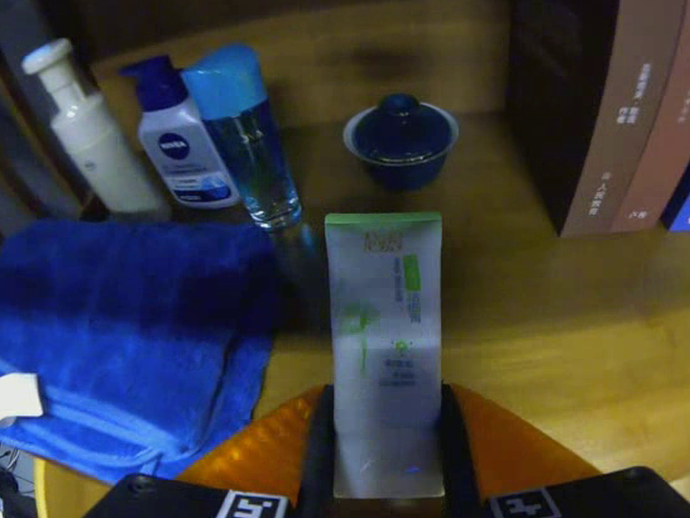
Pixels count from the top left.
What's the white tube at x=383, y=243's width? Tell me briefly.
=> My estimate is 1.3 inches.
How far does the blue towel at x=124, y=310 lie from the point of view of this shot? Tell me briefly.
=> The camera is 6.5 inches from the blue towel at x=124, y=310.
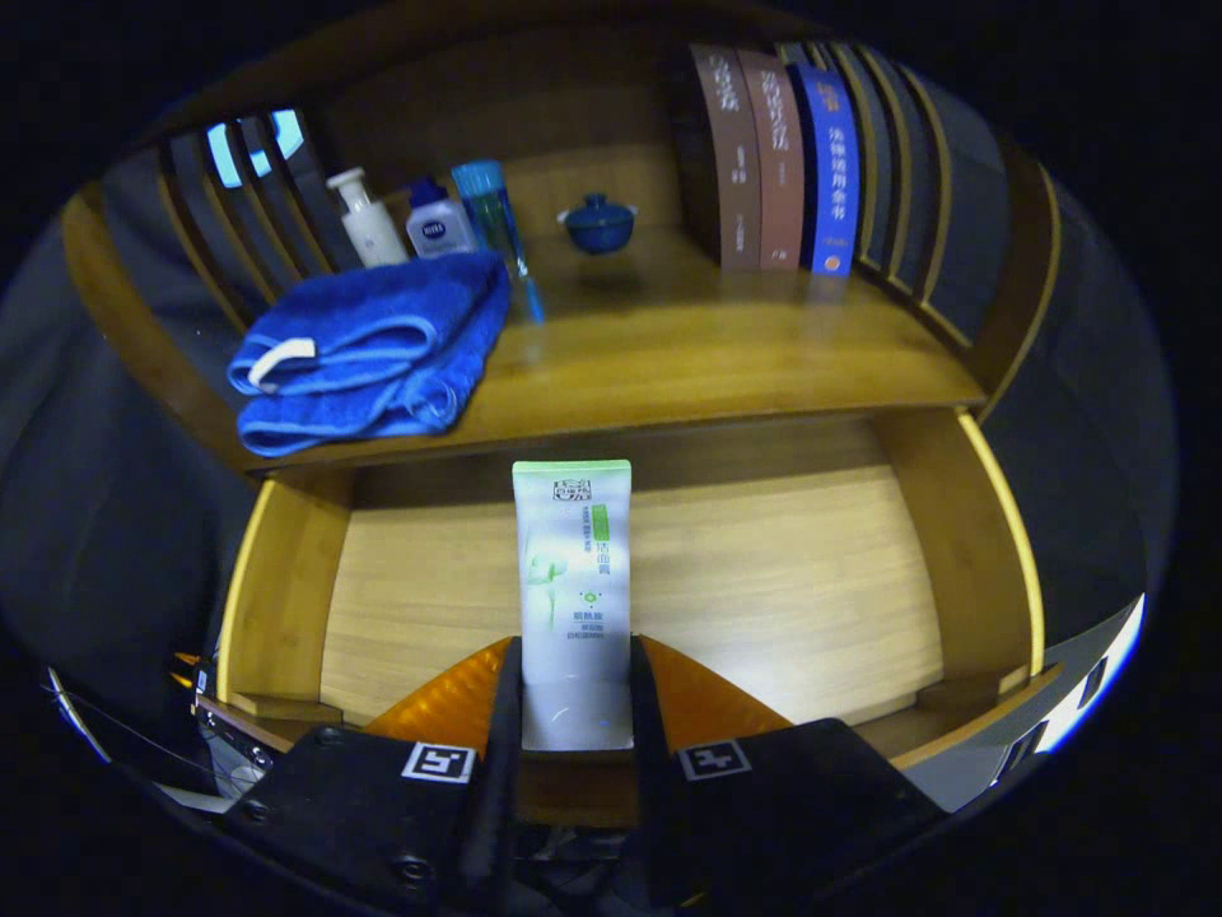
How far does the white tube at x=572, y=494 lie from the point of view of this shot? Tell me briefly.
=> The camera is 5.3 inches from the white tube at x=572, y=494.
